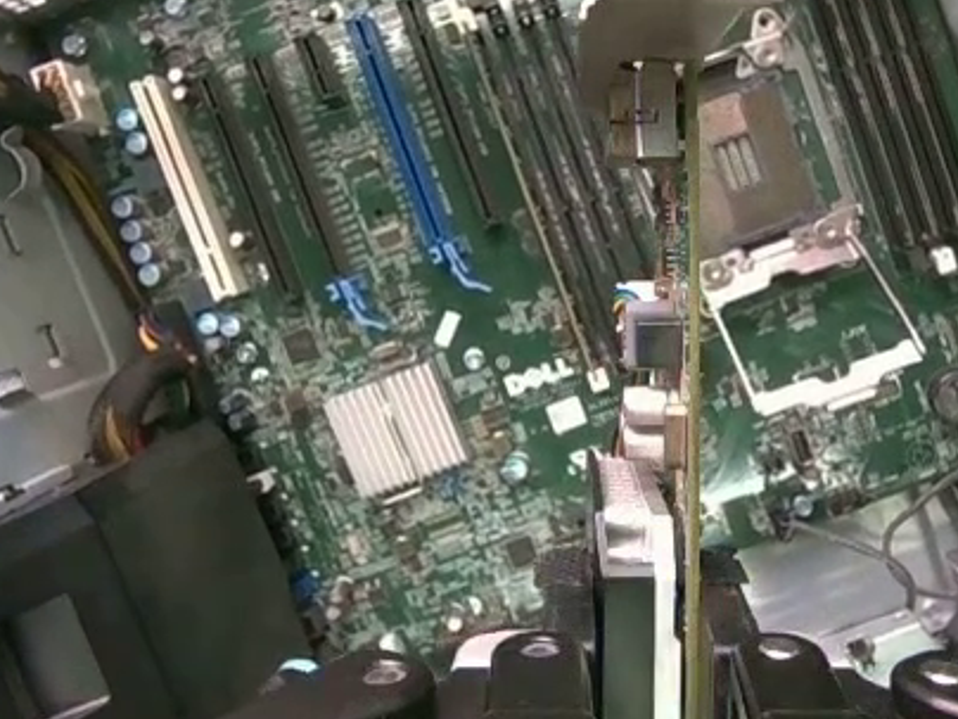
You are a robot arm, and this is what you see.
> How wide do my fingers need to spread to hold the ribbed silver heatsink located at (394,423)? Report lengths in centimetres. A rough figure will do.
4
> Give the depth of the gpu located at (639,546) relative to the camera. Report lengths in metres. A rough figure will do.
0.14
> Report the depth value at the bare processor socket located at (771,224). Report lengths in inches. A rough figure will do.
14
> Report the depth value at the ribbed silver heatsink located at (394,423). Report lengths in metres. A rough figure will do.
0.35
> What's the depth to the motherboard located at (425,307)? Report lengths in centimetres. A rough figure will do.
36
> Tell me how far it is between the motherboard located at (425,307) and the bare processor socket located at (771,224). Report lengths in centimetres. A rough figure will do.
14
